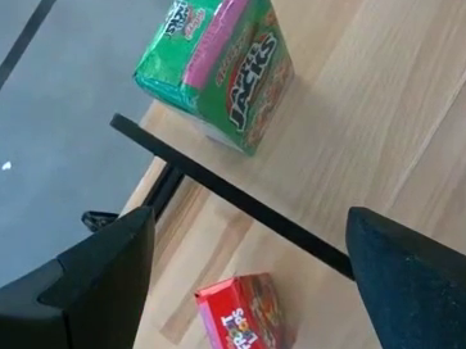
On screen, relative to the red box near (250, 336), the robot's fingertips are higher.
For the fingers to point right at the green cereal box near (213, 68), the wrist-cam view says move up.
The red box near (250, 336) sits 22.5 centimeters from the gripper's fingertips.
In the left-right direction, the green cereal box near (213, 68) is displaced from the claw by 1.3 centimeters to the left.
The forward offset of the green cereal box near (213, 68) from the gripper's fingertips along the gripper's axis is 10.4 centimeters.
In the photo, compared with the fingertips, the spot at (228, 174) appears higher.
